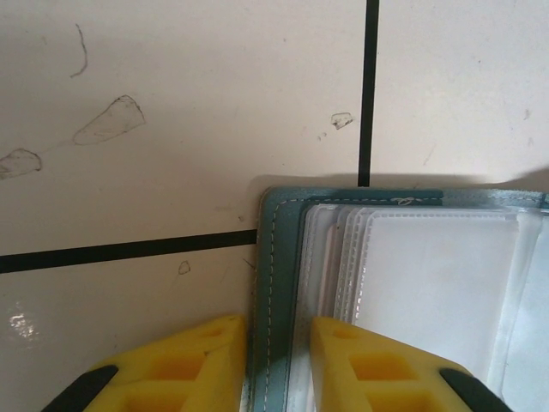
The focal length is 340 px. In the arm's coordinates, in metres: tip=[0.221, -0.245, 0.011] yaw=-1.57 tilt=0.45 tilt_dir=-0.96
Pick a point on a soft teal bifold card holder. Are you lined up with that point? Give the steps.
Soft teal bifold card holder: pixel (285, 205)
Going straight down, the gripper lands at: (278, 331)
Gap right in the image ≈ 0.002 m
Gap up in the image ≈ 0.035 m
Image right, in the arm's axes = (cos(yaw), sin(yaw)) = (cos(-1.57), sin(-1.57)) = (0.001, -1.000)
Image up, in the arm's axes = (-sin(yaw), cos(yaw)) = (1.000, 0.001)
Move = gap right * image right + gap up * image up = 0.002 * (0.001, -1.000) + 0.035 * (1.000, 0.001) = (0.035, -0.002) m
Goal = tip + move = (0.221, -0.245) + (0.035, -0.002) = (0.256, -0.247) m
Length of the move = sqrt(0.035^2 + (-0.002)^2) = 0.035 m
Lined up (within 0.02 m)? 0.035 >= 0.02, so no
